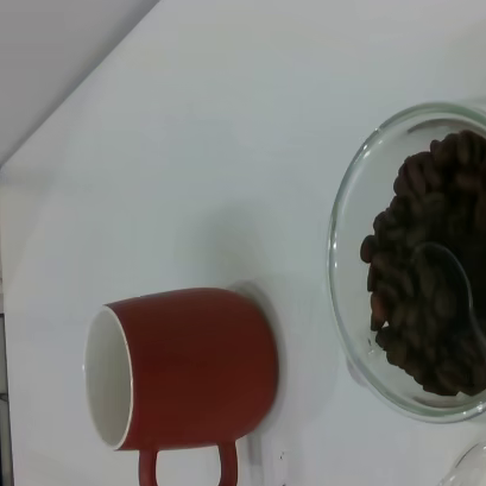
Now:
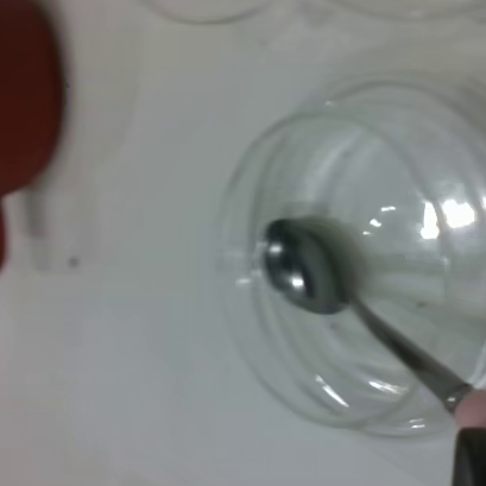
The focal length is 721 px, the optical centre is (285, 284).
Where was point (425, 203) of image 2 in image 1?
out of view
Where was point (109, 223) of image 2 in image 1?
[314, 464]
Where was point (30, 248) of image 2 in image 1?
[249, 473]
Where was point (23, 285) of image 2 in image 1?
out of view
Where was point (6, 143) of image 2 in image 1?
[243, 407]
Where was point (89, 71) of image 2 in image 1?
[299, 356]
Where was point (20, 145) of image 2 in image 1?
[251, 407]
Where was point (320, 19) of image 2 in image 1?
hidden
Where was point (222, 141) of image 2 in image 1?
[400, 421]
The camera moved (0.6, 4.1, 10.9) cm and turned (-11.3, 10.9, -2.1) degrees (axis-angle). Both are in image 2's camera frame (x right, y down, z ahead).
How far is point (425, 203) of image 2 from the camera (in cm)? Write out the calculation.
In image 1: out of view, so can't triangulate
Estimated depth: about 17.1 cm
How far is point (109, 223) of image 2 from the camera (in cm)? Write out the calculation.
In image 1: (314, 464)
Lens distortion: small
Without the rotation = (314, 464) rotated by (11.3, -10.9, 2.1) degrees = (173, 317)
Shift in y = 317 - 223 = 94 px
Pixels from centre = 317 - 284 = 33 px
Depth = (focal length * move down - pixels from centre * move ahead) / shift = (721 * 4.1 - 33 * 10.9) / 94 = (2956.1 - 359.7) / 94 = 2596.4 / 94 = 27.6 cm
